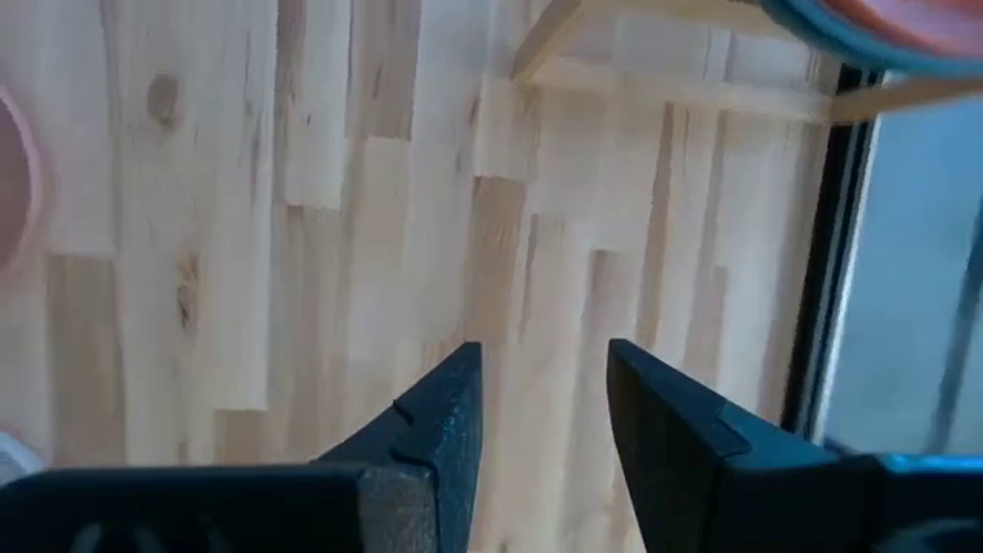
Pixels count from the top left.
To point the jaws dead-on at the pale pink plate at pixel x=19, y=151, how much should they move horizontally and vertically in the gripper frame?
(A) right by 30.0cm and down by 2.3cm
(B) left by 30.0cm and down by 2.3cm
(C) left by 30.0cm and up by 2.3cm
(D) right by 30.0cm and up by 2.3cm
(C) left by 30.0cm and up by 2.3cm
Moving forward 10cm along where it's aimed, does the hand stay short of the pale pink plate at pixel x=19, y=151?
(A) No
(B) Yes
(B) Yes
